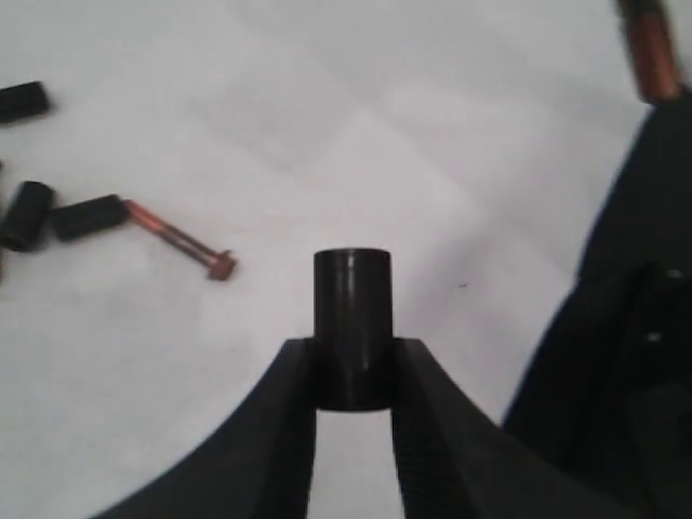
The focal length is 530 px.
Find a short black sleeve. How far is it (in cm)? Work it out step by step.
Location: (354, 290)
Opposite edges: (353, 248), (353, 411)
Apparent span = 411 − 248 = 163 px
Real span ≈ 3.3 cm
Depth = focal length × real span / apparent span = 530 × 3.3 / 163 = 10.7 cm
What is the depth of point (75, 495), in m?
0.23
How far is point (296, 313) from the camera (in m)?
0.30
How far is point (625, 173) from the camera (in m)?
0.43
